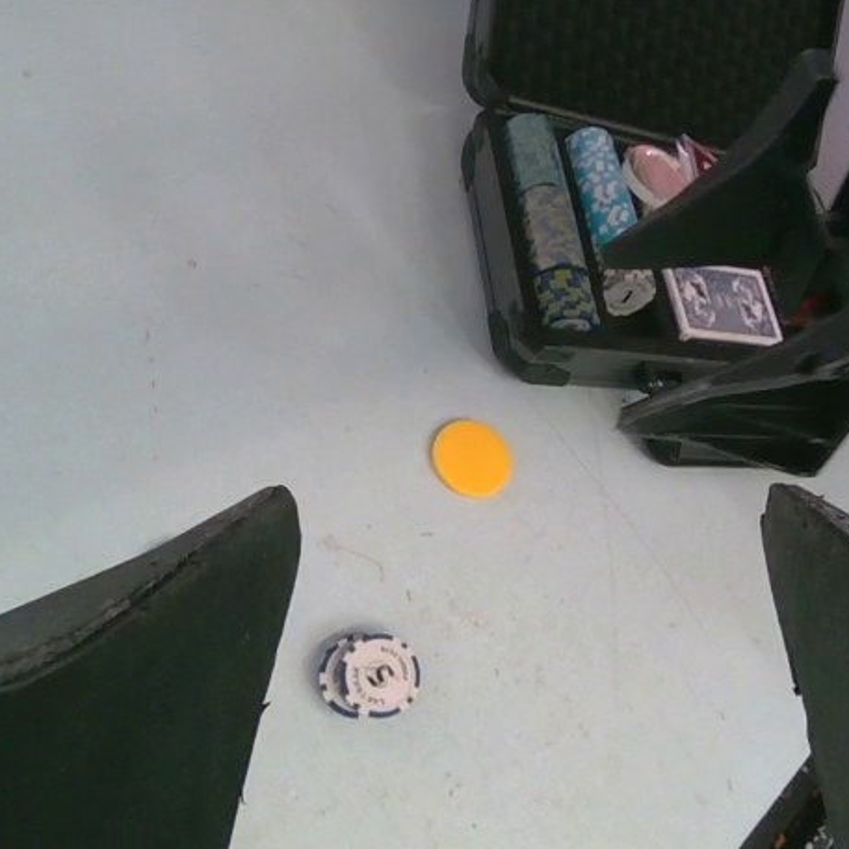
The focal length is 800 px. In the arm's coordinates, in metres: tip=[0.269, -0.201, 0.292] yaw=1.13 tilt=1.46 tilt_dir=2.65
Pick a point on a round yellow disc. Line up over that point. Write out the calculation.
Round yellow disc: at (470, 454)
Going straight down, the gripper lands at: (279, 746)
Gap right in the image ≈ 0.086 m
Gap up in the image ≈ 0.172 m
Image right, in the arm's axes = (cos(yaw), sin(yaw)) = (cos(1.13), sin(1.13)) = (0.427, 0.904)
Image up, in the arm's axes = (-sin(yaw), cos(yaw)) = (-0.904, 0.427)
Move = gap right × image right + gap up × image up = 0.086 × (0.427, 0.904) + 0.172 × (-0.904, 0.427) = (-0.119, 0.151) m
Goal = tip + move = (0.269, -0.201) + (-0.119, 0.151) = (0.150, -0.050) m
Distance to move = √((-0.119)² + 0.151²) = 0.192 m
Lined up before moving (within 0.02 m)? 0.192 ≥ 0.02, so no
